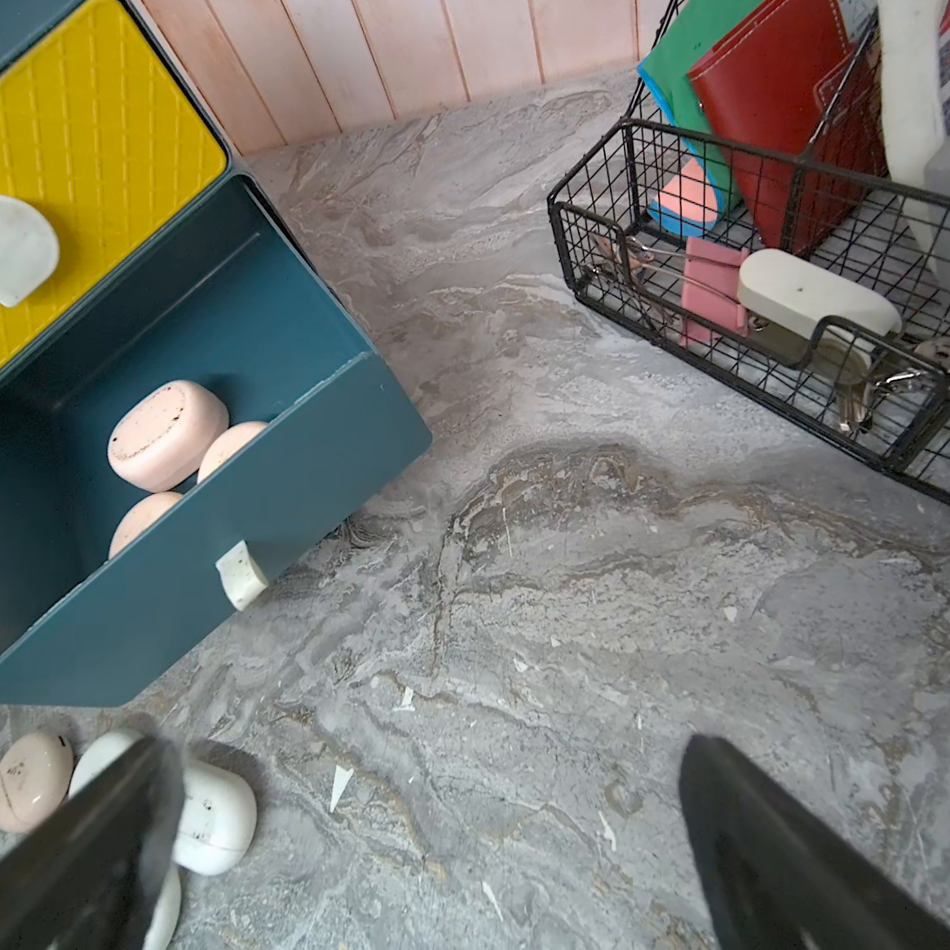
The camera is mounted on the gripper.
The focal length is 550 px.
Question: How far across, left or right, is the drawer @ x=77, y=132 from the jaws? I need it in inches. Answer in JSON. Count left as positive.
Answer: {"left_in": 5.5}

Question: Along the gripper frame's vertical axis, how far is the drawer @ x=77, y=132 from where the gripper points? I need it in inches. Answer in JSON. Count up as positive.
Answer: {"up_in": 3.8}

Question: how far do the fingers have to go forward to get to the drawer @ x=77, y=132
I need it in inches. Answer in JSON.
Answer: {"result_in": 7.0}

